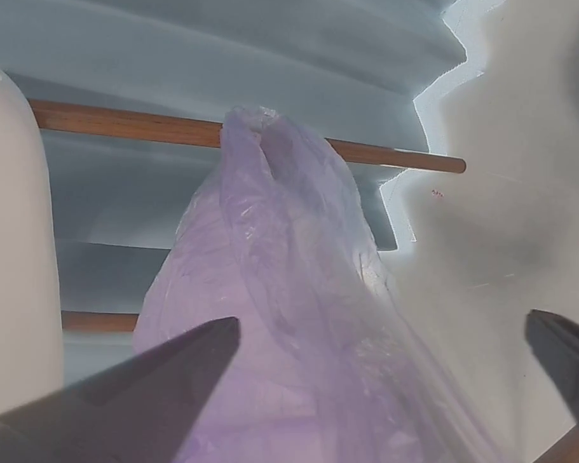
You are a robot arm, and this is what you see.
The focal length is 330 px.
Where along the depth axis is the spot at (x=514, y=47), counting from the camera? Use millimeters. 402 mm
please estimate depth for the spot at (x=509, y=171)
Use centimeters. 43 cm
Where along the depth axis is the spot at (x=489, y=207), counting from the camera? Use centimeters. 47 cm
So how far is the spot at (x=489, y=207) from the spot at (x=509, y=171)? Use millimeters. 70 mm
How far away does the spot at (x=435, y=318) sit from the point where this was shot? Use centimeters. 58 cm
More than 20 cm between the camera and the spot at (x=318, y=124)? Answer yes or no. Yes
